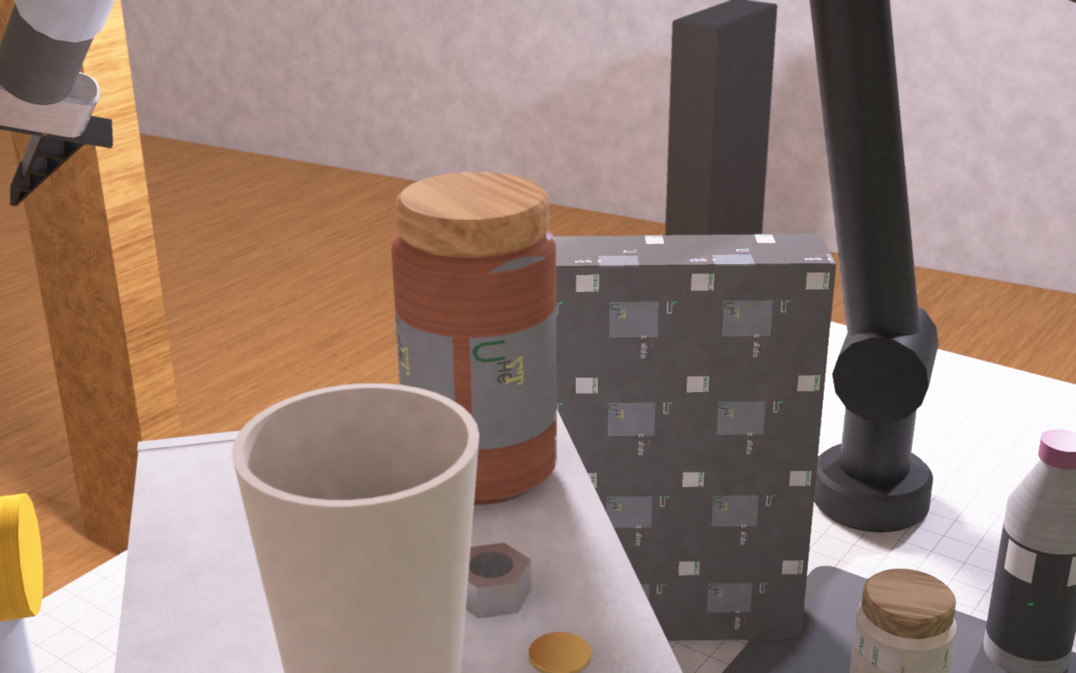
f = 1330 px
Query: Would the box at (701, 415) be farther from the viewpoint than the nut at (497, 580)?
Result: yep
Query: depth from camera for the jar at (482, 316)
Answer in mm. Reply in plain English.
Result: 503 mm or so.
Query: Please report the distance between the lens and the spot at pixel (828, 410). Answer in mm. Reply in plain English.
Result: It's about 1264 mm away.
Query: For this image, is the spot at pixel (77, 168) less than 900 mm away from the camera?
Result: nope
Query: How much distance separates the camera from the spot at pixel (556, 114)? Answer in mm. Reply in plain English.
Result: It's 4124 mm away.
